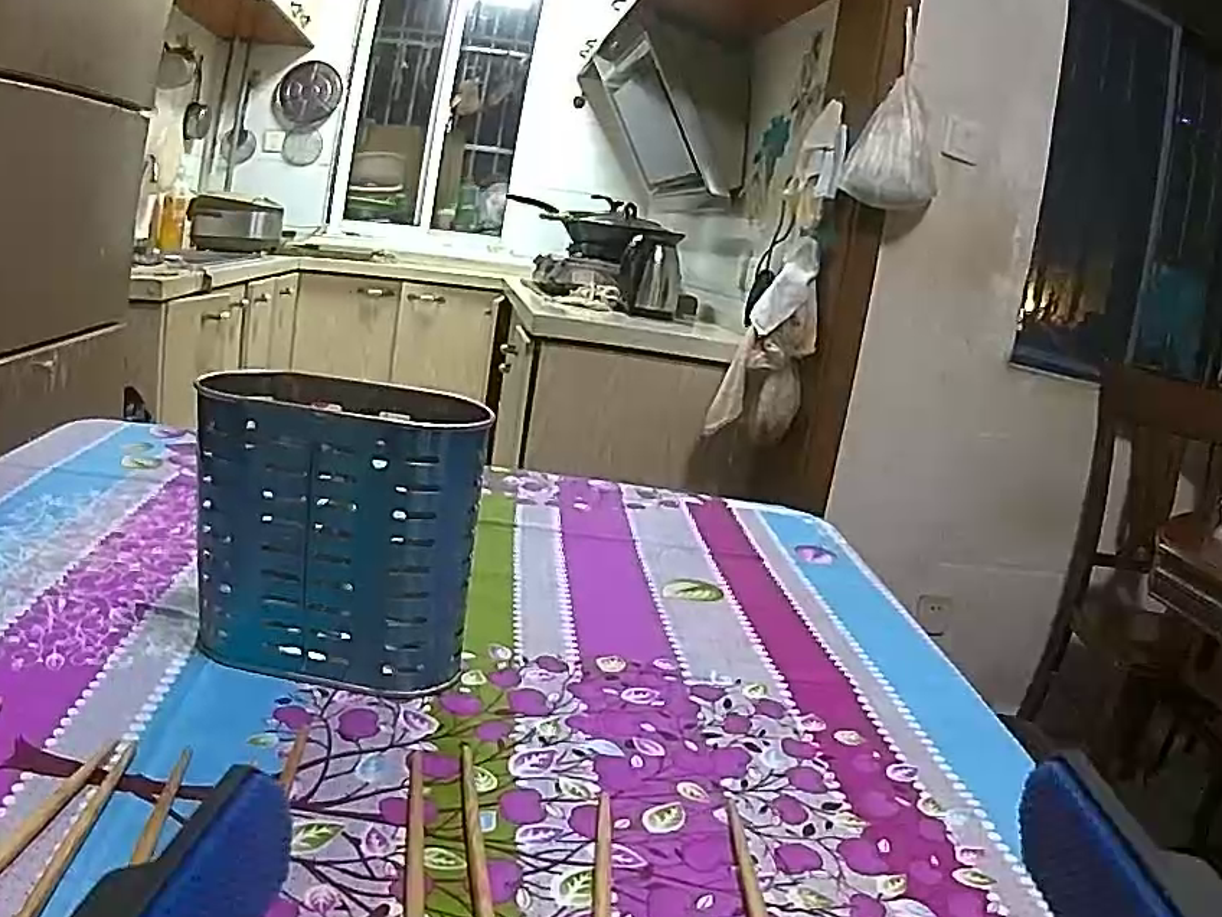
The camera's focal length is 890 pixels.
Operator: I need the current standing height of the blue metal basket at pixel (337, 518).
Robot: I'd say 139 millimeters.
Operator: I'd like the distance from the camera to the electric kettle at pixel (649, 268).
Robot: The camera is 2165 millimeters from the electric kettle at pixel (649, 268).
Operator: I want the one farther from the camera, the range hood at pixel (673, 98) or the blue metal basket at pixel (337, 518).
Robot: The range hood is the more distant one.
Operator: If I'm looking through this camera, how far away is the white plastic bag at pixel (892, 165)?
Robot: Looks like 1473 millimeters.
